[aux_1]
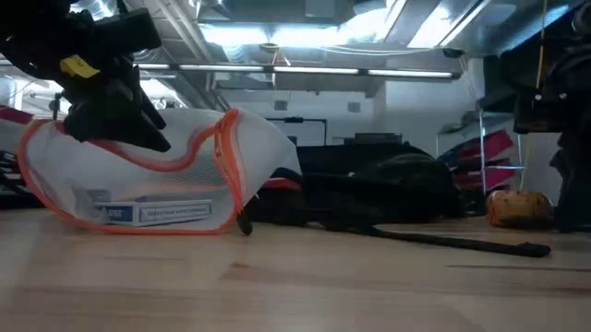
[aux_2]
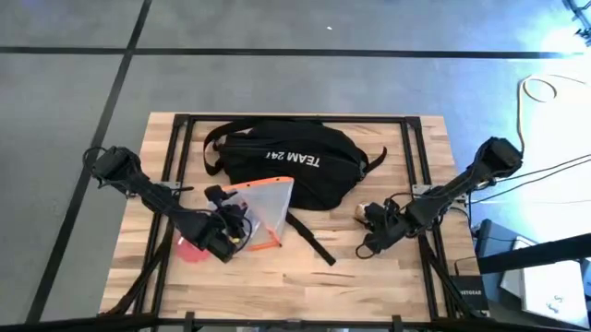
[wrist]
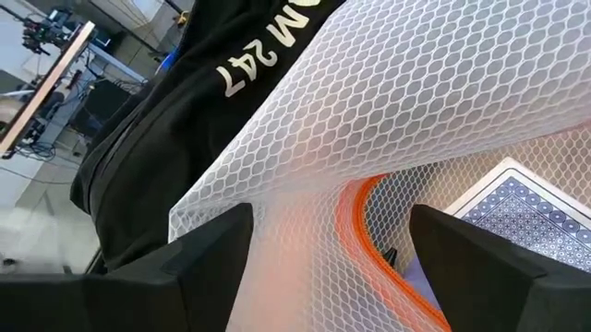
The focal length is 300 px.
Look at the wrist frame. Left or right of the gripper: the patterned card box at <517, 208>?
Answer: Right
